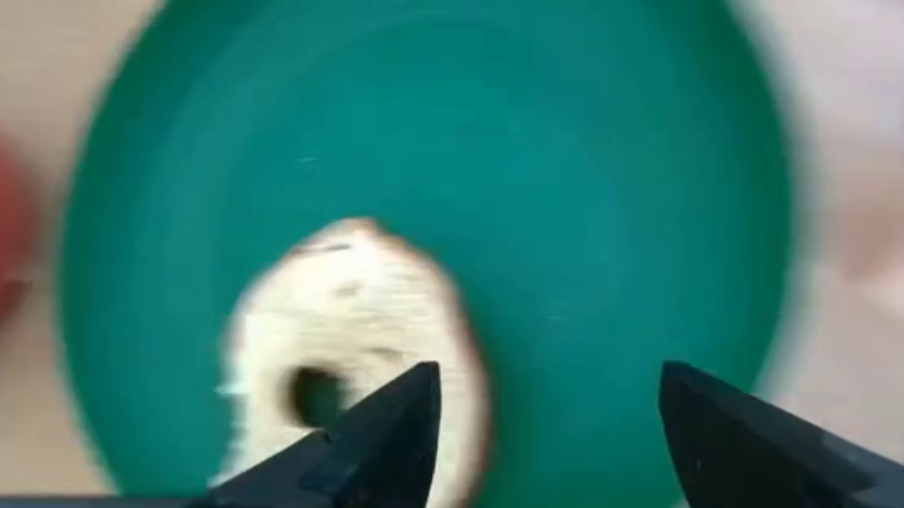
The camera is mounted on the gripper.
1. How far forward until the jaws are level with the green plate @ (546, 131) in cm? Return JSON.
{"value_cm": 11}
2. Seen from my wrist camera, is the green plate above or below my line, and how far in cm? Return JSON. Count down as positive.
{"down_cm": -4}
